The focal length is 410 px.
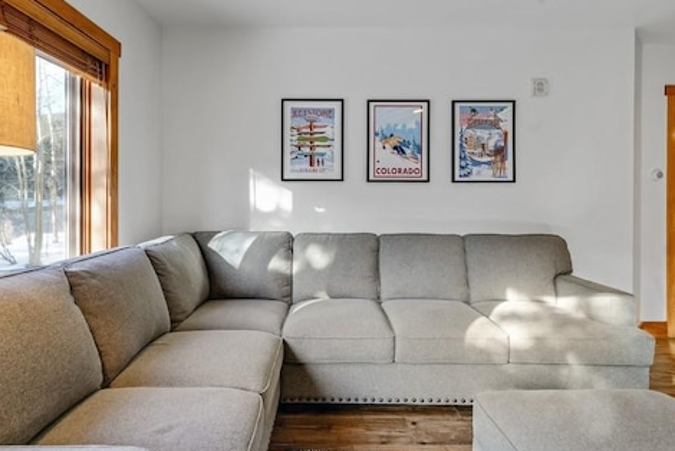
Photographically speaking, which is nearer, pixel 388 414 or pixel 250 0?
pixel 388 414

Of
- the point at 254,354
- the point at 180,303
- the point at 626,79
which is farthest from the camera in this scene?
the point at 626,79

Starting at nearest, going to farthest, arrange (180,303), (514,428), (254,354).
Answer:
(514,428) → (254,354) → (180,303)

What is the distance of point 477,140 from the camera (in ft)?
10.5

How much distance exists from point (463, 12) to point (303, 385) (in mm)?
2699

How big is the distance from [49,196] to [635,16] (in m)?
3.98

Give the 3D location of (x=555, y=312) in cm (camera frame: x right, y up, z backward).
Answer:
(128, -51, -249)

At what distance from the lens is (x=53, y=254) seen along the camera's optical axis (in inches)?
84.8

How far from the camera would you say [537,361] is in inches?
86.9

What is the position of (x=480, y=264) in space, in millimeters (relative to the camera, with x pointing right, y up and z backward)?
(971, -263, -2834)

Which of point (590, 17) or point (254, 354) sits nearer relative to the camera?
point (254, 354)

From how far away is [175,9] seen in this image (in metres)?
2.81

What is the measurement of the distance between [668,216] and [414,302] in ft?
8.23

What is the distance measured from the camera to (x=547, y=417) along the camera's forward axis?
4.57ft

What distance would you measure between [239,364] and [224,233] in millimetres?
1403

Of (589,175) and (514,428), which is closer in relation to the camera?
(514,428)

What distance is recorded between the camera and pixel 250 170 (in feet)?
10.4

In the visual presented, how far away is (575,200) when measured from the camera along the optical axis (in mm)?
3265

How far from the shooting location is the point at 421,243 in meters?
2.87

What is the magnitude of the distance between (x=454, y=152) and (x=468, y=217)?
20.6 inches

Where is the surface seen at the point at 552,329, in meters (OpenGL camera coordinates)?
(1.14, -0.55, -2.23)

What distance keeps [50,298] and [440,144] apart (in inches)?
106

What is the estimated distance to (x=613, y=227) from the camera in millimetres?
3280
